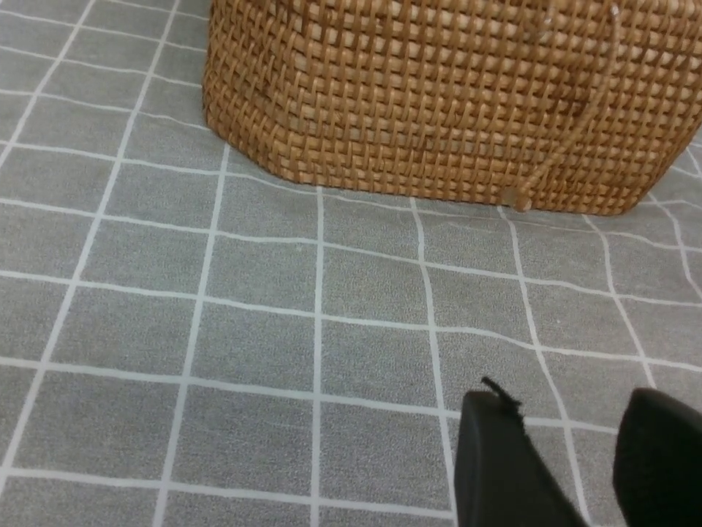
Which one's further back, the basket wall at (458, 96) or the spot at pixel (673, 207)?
spot at pixel (673, 207)
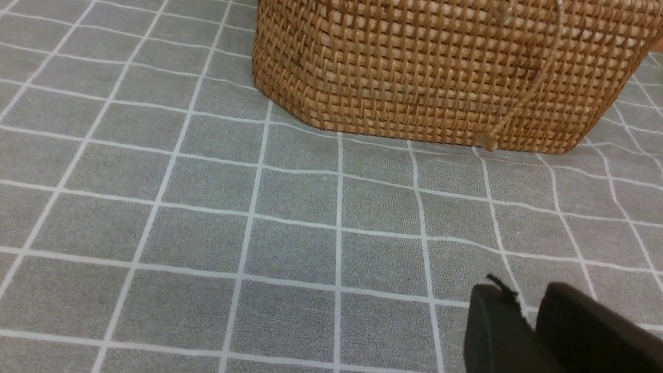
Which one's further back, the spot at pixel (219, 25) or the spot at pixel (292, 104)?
spot at pixel (219, 25)
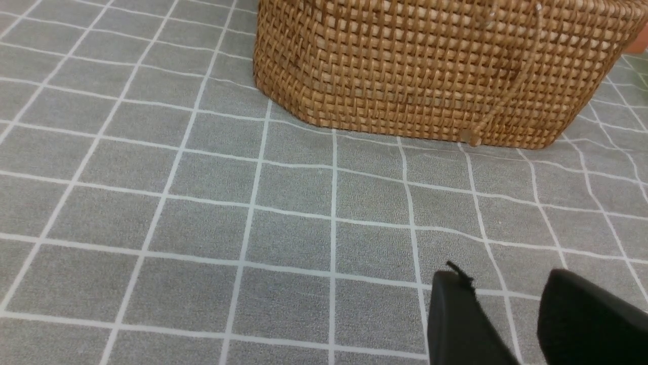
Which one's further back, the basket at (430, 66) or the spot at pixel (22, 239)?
basket at (430, 66)
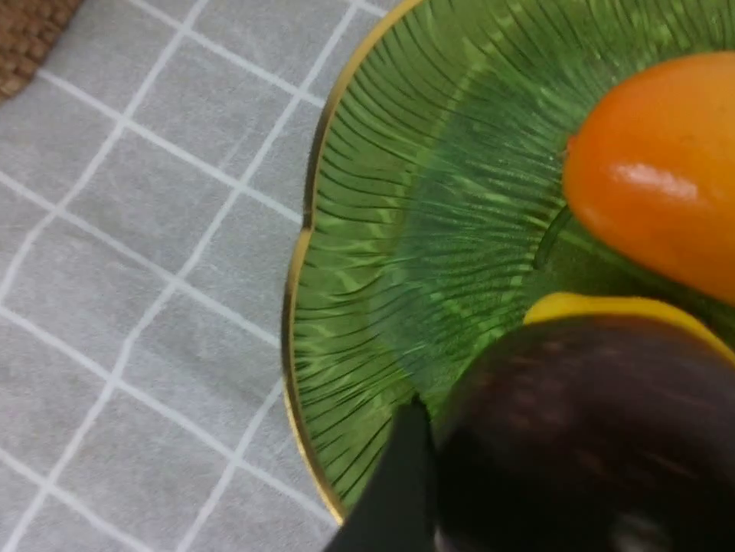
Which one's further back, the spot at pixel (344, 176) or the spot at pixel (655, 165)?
spot at pixel (344, 176)
